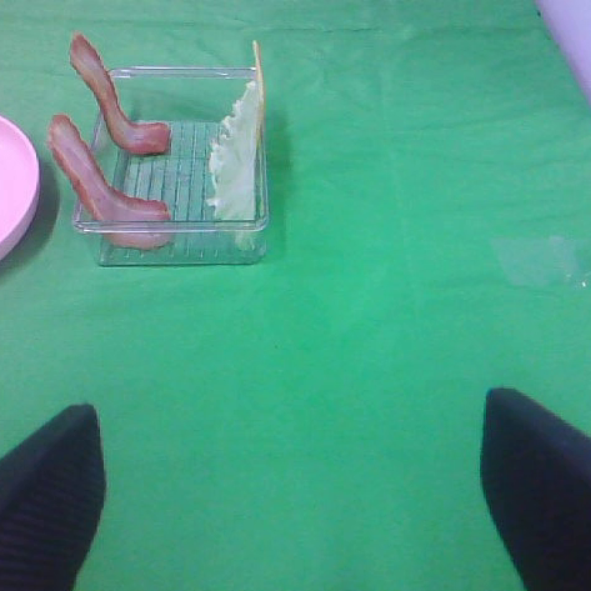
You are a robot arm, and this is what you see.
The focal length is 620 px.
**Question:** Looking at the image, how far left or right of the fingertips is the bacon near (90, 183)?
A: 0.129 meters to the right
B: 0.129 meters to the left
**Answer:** B: 0.129 meters to the left

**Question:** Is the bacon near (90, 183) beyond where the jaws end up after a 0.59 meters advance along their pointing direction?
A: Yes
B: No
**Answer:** B: No

